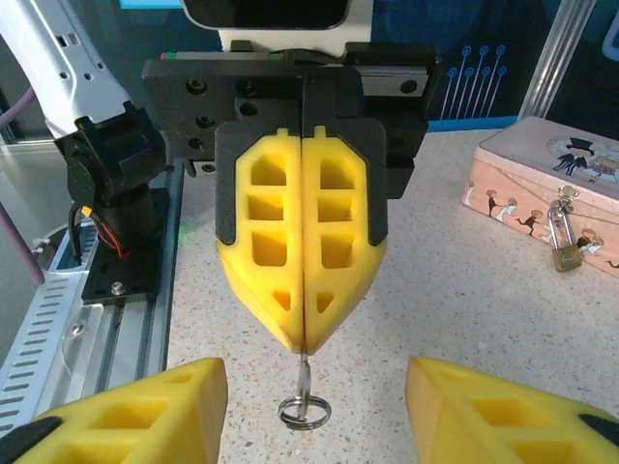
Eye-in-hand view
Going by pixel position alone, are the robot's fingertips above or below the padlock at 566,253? below
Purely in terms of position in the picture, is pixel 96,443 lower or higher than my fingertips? lower
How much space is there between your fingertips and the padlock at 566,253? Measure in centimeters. 43.5
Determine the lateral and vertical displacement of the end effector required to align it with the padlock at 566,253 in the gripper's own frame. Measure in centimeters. 28.4 right, 13.2 down
